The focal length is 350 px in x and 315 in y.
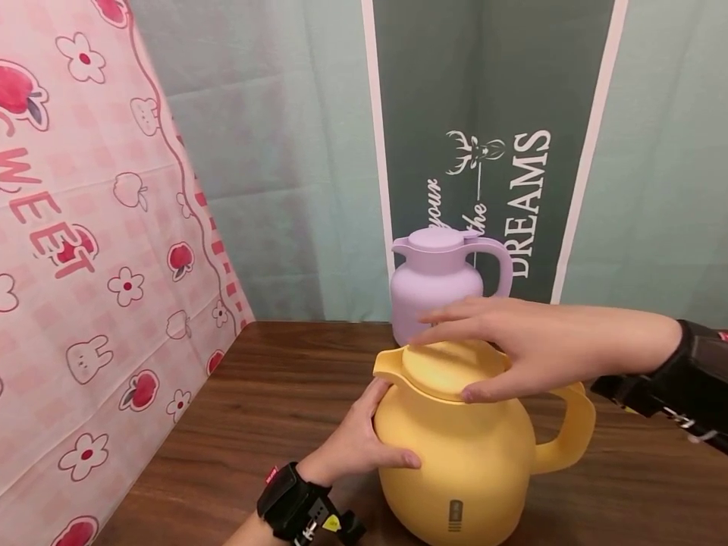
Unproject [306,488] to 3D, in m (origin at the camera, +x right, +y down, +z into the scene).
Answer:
(-0.056, 0.233, 0.336)

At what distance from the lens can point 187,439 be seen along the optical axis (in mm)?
543

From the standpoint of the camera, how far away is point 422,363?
0.330 metres

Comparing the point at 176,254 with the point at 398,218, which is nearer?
the point at 176,254

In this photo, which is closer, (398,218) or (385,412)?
(385,412)

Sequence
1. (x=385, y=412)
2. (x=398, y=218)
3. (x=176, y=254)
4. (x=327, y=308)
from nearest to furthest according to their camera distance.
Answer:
1. (x=385, y=412)
2. (x=176, y=254)
3. (x=398, y=218)
4. (x=327, y=308)

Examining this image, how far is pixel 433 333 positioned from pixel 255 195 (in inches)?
18.72

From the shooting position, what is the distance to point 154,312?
54.2cm

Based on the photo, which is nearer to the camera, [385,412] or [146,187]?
[385,412]

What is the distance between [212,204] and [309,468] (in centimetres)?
53.3

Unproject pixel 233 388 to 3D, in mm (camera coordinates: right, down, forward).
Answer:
(-243, 240, 629)

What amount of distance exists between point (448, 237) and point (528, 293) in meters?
0.246

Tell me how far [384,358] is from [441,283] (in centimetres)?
27.3

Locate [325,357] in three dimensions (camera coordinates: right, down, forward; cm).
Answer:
(-8.0, 19.1, 70.4)

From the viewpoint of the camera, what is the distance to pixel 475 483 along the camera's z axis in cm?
31.8

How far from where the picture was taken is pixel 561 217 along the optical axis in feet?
2.087

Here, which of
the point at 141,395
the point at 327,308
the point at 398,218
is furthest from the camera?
the point at 327,308

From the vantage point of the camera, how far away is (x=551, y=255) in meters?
0.675

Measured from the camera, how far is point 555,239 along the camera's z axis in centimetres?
65.6

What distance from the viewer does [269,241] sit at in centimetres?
69.8

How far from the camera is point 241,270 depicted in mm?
752

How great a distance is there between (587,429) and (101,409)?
56.7cm

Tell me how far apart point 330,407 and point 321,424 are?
36 millimetres
